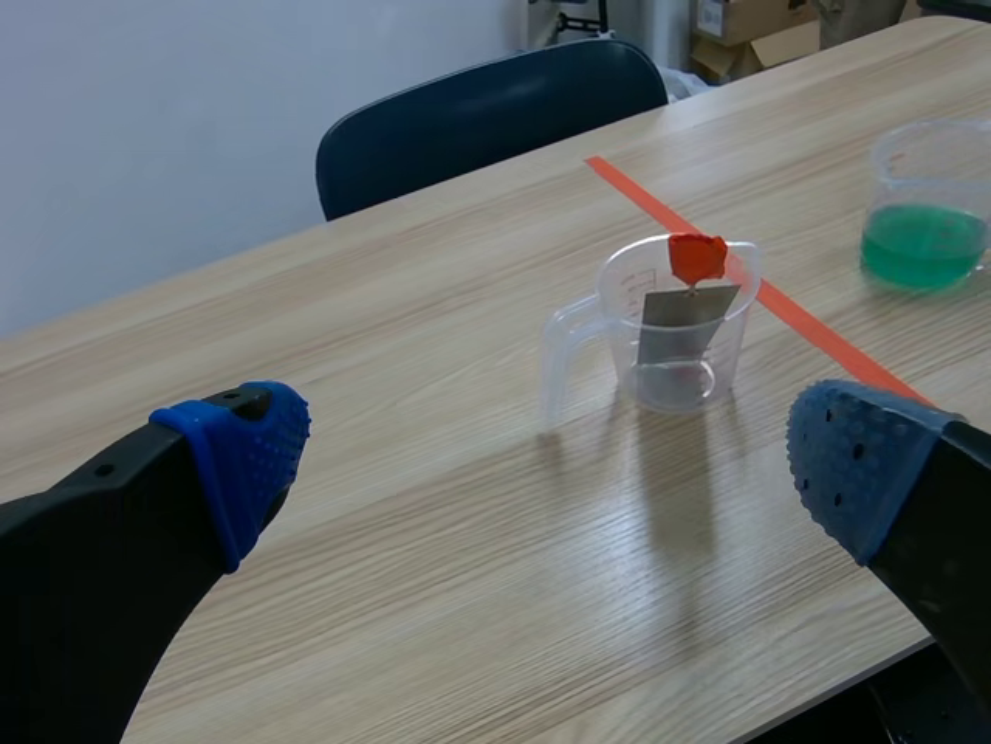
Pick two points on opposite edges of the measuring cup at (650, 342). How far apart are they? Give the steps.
True size ≈ 10.9 cm
Opposite edges: (639, 241), (658, 410)
Size in pixels = √((658 − 639)² + (410 − 241)²) = 170 px
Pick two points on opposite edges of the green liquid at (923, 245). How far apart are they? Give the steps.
True size ≈ 5.7 cm
Opposite edges: (917, 286), (929, 207)
Size in pixels = √((929 − 917)² + (286 − 207)²) = 80 px
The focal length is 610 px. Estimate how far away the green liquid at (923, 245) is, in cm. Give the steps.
Distance = focal length × true size ÷ size in pixels = 610 × 5.7 ÷ 80 = 43.5 cm
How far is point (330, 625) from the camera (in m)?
0.331
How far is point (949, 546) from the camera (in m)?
0.078
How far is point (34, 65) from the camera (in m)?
0.635
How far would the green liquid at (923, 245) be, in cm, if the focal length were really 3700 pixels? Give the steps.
Distance = focal length × true size ÷ size in pixels = 3700 × 5.7 ÷ 80 = 263.6 cm
